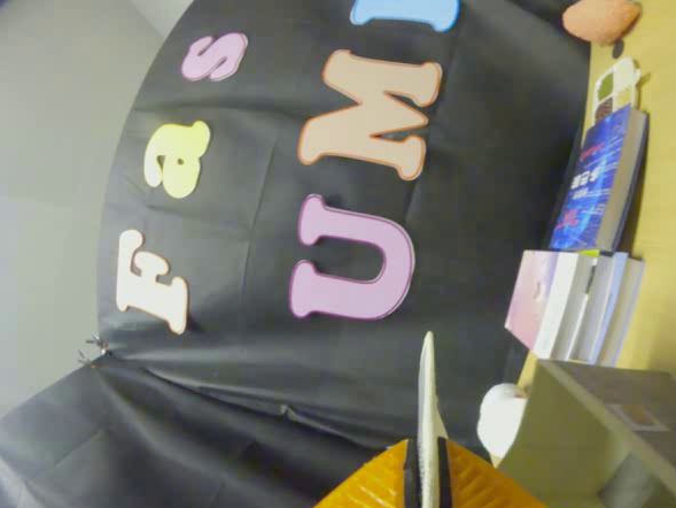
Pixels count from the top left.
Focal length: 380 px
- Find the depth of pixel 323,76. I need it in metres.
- about 0.906 metres
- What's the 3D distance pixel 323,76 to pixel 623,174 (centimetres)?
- about 78.4 centimetres
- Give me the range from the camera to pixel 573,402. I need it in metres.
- about 0.265 metres
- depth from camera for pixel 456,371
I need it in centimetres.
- about 90.2 centimetres
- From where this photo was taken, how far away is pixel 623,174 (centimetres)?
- about 39.8 centimetres
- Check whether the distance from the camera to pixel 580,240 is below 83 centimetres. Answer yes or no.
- yes
